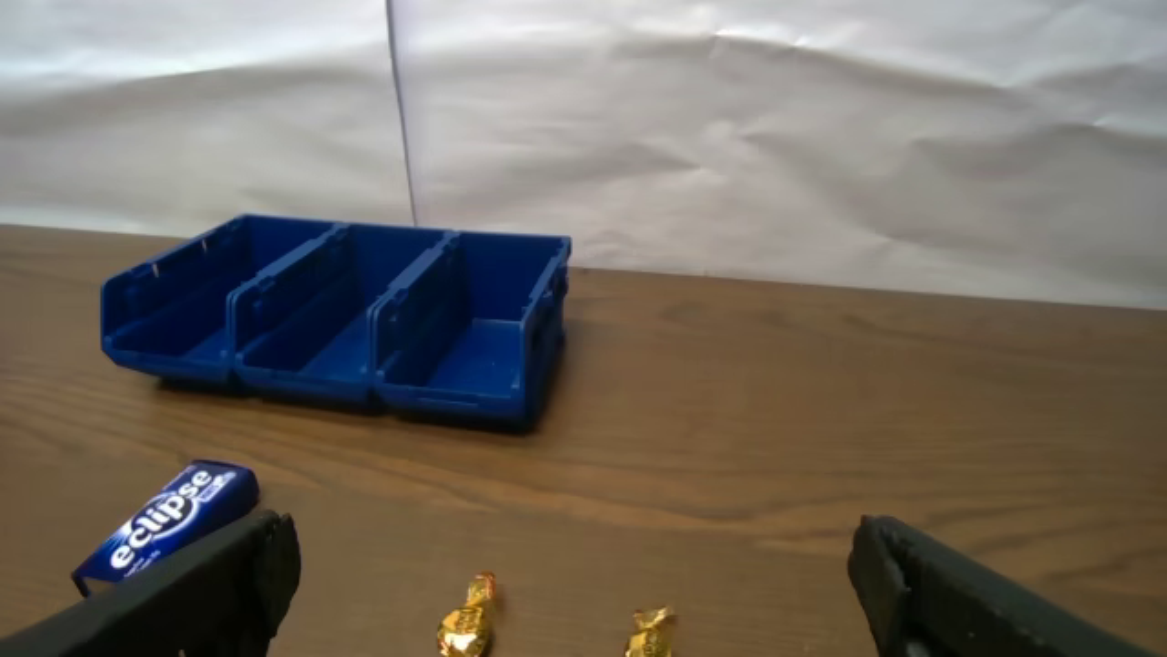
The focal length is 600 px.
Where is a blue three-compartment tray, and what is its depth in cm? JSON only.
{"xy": [318, 311], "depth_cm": 45.6}
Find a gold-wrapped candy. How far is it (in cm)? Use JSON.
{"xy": [464, 630], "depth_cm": 26.1}
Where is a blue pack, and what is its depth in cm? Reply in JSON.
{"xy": [205, 500], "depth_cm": 29.7}
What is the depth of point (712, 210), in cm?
54.8
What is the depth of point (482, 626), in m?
0.265
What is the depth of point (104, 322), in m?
0.391
